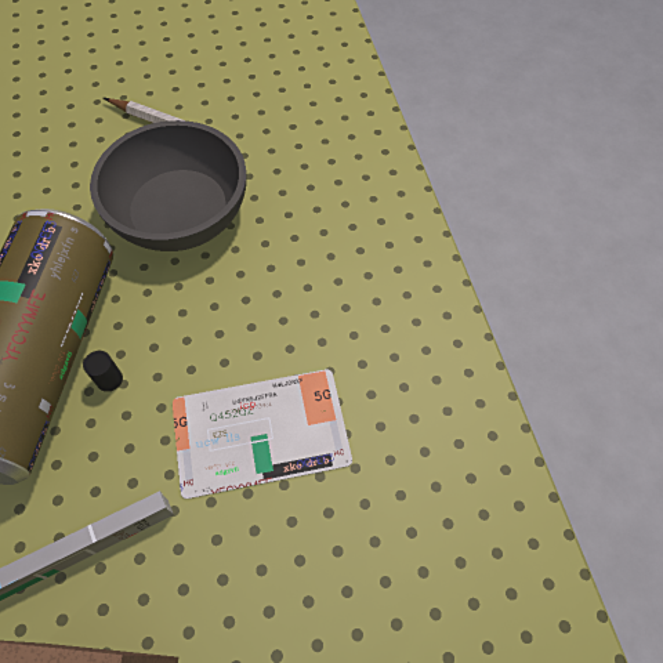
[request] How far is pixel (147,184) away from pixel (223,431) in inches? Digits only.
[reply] 6.8
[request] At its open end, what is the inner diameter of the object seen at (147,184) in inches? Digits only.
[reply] 3.2
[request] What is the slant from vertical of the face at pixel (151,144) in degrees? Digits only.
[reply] 17
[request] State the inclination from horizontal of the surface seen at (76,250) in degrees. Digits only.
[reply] 46
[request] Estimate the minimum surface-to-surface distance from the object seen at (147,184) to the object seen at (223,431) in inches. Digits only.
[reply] 3.3
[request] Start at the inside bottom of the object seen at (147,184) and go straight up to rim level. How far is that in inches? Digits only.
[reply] 1.0
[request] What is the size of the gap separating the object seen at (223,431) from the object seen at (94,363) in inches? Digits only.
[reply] 1.2
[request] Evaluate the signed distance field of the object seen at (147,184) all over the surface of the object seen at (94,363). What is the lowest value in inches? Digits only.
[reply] 2.6
